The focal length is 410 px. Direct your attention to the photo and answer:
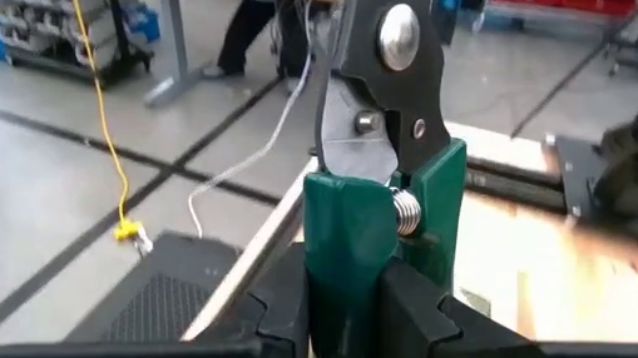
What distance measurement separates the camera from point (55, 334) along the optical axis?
121.8 cm

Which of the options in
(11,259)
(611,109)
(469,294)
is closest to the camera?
(469,294)

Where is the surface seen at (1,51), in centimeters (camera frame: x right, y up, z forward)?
(-223.5, 89.7, 275.8)

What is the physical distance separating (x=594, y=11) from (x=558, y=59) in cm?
57.5

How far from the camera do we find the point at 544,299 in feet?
1.414

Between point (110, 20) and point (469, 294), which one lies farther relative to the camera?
point (110, 20)

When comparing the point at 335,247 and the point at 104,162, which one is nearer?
the point at 335,247

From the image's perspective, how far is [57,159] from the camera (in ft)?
6.411

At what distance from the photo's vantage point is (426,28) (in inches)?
4.13

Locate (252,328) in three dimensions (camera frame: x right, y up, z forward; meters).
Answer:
(-0.010, -0.023, 0.062)

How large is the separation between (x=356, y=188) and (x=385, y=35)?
0.038 metres

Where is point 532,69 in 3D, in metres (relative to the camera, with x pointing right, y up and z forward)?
(1.671, 0.859, 3.292)

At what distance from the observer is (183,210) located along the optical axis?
1746 millimetres

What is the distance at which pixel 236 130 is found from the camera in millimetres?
2289

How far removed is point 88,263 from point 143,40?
1977mm

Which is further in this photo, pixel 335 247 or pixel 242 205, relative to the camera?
pixel 242 205

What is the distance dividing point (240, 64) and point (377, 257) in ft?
9.570

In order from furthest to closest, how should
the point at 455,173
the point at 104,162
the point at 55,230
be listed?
the point at 104,162
the point at 55,230
the point at 455,173

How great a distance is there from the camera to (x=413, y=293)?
0.075 meters

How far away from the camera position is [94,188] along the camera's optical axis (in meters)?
1.804

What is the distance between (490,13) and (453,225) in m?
4.385

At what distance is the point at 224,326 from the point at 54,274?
1674 mm

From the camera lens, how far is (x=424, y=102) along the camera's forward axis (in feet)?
0.360
